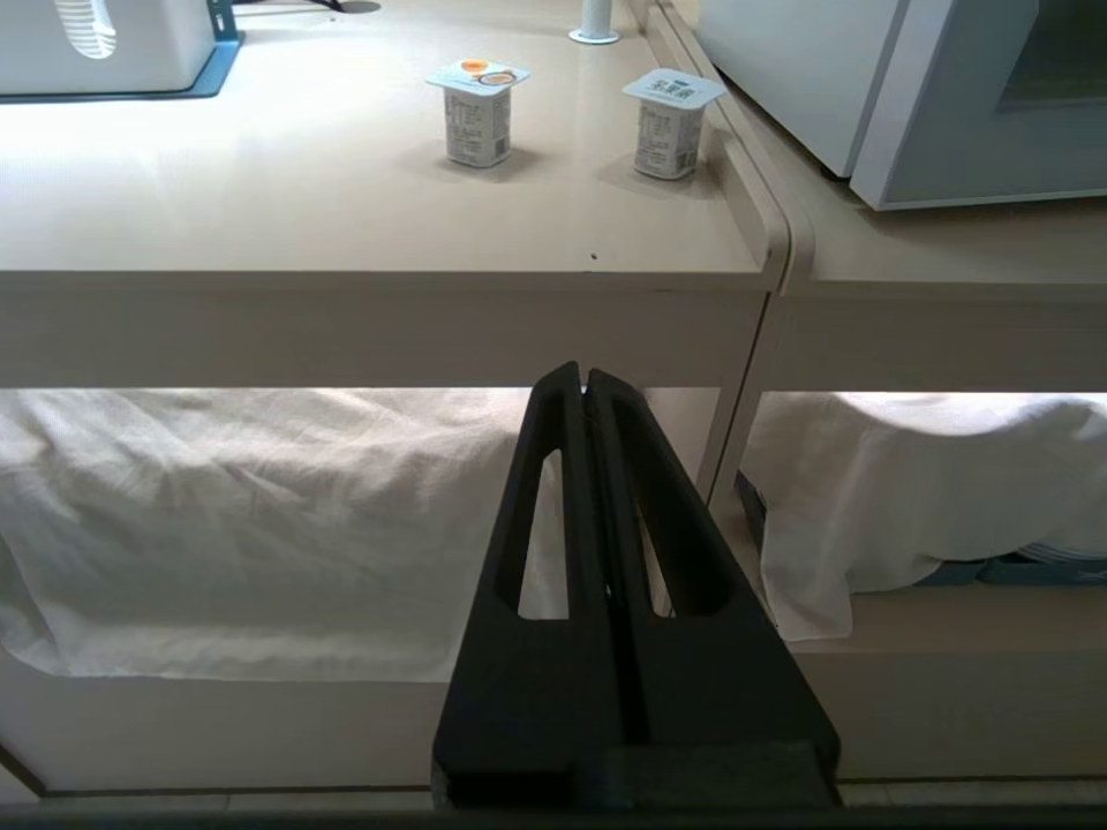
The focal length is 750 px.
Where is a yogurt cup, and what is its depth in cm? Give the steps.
Location: (479, 82)
Endpoints: (458, 162), (482, 59)
Size in pixels = √((482 - 458)² + (162 - 59)²) = 106 px
Actual size ≈ 7.9 cm
Depth = focal length · actual size / size in pixels = 750 · 7.9 / 106 = 55.9 cm
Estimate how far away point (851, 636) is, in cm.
85.2
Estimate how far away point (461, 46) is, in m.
0.799
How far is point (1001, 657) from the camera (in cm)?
85.4
